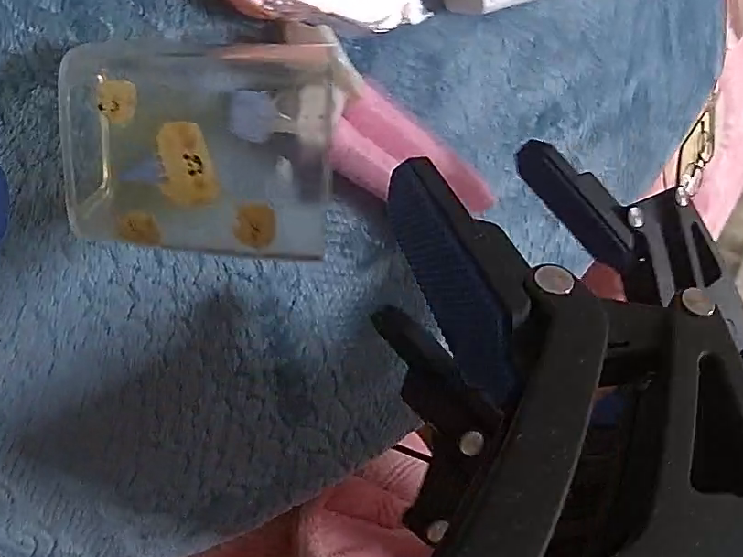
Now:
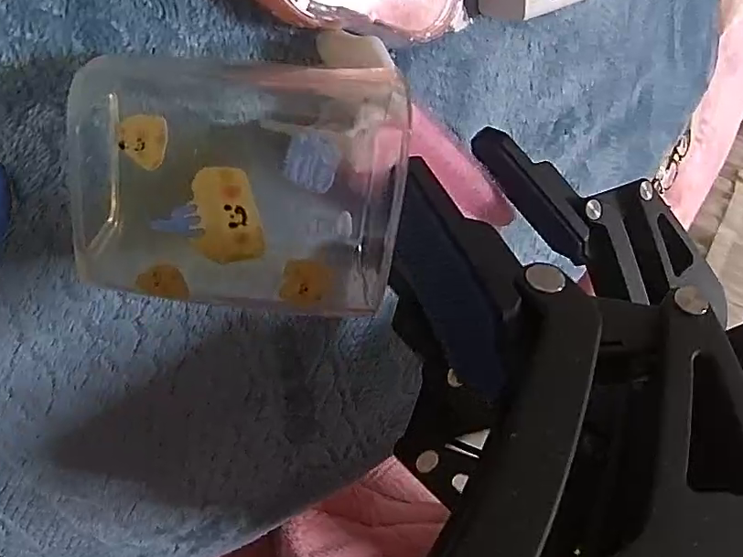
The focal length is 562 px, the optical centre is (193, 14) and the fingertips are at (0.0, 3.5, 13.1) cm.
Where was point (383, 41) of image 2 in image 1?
[334, 30]
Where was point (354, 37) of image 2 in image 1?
[308, 26]
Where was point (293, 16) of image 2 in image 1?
[253, 10]
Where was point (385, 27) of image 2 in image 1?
[339, 19]
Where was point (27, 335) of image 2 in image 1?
[31, 294]
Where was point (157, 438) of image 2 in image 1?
[152, 407]
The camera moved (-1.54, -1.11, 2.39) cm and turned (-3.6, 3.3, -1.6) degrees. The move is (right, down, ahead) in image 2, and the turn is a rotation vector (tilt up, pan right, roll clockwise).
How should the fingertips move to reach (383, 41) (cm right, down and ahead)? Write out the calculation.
Match in image 1: (334, 30)
Lens distortion: small
Corrected for the turn = (334, 30) rotated by (3.6, -3.3, 1.6) degrees = (300, -2)
Parallax in x = 300 - 383 = -83 px
Pixels from centre = 300 - 193 = 107 px
Depth = (focal length * move right - pixels from centre * move ahead) / parallax = (562 * (-1.54) - 107 * 2.39) / (-83) = (-865.48 - 255.73) / (-83) = -1121.21 / (-83) = 13.5 cm
Right of the camera ≈ 4.8 cm
Down from the camera ≈ 0.7 cm
Offset = (right, down, depth) - fingertips = (4.8, 0.7, 13.5) - (0.0, 3.5, 13.1) = (4.8, -2.8, 0.4) cm
Between the fingers? no
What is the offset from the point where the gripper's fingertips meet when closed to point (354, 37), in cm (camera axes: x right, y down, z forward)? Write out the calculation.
Match in image 1: (308, 26)
Lens distortion: small
Corrected for the turn = (308, 26) rotated by (3.6, -3.3, 1.6) degrees = (275, -7)
Parallax in x = 275 - 354 = -79 px
Pixels from centre = 275 - 193 = 82 px
Depth = (focal length * move right - pixels from centre * move ahead) / parallax = (562 * (-1.54) - 82 * 2.39) / (-79) = (-865.48 - 195.98) / (-79) = -1061.46 / (-79) = 13.4 cm
Right of the camera ≈ 4.0 cm
Down from the camera ≈ 0.6 cm
Offset = (right, down, depth) - fingertips = (4.0, 0.6, 13.4) - (0.0, 3.5, 13.1) = (4.0, -2.9, 0.3) cm
Between the fingers? no
